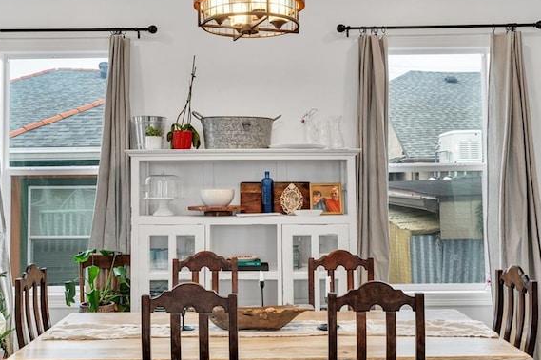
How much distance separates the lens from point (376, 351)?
229 centimetres

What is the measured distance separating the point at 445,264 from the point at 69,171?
269cm

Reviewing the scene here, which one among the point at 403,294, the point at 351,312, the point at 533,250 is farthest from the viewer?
the point at 533,250

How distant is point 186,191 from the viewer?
13.2 ft

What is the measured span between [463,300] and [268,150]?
1687 mm

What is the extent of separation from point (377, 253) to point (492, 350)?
1599mm

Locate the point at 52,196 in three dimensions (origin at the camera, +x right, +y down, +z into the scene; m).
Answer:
(-1.52, 0.11, 4.11)

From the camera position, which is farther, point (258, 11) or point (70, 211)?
point (70, 211)

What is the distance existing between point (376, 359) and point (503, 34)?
2.73 m

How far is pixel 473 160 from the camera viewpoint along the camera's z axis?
4.20 metres

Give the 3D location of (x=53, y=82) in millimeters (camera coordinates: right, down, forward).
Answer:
(-1525, -689, 4158)

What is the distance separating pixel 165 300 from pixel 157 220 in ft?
5.71

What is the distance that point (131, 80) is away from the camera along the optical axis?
4.05m

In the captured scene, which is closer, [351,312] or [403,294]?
[403,294]

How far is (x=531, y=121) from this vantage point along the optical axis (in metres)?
4.09

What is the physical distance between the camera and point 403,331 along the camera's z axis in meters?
2.60

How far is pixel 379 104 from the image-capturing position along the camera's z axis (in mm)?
3927

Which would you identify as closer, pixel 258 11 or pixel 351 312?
pixel 258 11

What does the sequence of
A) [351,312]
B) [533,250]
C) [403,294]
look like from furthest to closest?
[533,250] > [351,312] > [403,294]

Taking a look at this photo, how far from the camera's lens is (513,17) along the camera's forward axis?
13.5 feet

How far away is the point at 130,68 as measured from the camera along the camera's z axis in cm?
404

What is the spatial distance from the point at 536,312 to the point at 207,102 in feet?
8.09

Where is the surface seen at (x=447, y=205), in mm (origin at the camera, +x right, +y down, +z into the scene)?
(1242, 181, 4193)
